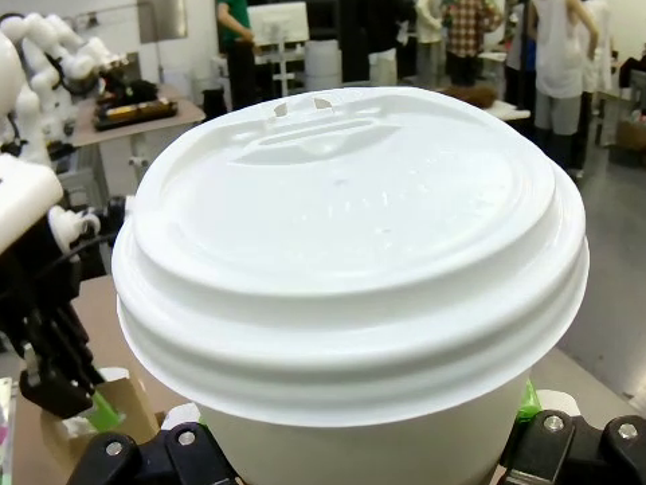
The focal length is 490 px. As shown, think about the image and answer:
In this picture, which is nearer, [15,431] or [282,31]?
[15,431]

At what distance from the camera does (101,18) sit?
521.7cm

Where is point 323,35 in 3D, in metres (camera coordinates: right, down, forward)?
(-0.019, -2.775, 6.183)

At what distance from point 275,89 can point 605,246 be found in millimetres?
3708

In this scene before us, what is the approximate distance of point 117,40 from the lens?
5417mm

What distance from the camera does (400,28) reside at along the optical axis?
430.2 centimetres

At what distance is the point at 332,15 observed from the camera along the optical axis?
6125 millimetres

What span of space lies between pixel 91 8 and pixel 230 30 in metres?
2.537

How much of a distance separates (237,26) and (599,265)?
11.292 feet

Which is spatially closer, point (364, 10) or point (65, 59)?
point (65, 59)

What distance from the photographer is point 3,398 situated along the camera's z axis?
77.8 cm

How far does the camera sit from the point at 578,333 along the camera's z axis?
6.508ft

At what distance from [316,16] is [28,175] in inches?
257.11

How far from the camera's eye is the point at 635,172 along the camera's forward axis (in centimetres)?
363.5

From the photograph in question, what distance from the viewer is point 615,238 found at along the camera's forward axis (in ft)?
8.746

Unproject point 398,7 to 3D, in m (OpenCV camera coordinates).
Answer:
(0.690, -2.204, 4.192)

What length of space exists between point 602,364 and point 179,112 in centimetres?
217.0

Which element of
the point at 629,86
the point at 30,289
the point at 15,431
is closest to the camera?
the point at 30,289

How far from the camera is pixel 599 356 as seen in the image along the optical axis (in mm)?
1834

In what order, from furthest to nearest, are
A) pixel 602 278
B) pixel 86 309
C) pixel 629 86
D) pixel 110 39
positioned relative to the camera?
pixel 110 39 > pixel 629 86 > pixel 602 278 > pixel 86 309

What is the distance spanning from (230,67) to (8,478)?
4.125m

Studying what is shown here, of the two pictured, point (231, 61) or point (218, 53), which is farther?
point (218, 53)

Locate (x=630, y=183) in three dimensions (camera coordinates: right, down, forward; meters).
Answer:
(2.482, -0.469, 3.396)
